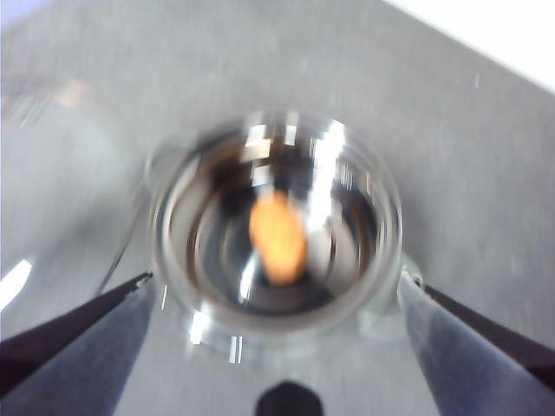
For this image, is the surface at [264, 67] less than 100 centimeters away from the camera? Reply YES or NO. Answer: YES.
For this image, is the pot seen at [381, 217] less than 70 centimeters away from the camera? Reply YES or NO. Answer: YES.
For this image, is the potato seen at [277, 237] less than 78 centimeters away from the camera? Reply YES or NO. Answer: YES.
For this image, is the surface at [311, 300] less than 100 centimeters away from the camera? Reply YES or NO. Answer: YES.
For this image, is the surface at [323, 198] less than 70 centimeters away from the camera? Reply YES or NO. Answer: YES.
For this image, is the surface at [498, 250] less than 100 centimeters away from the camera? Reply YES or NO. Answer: YES.
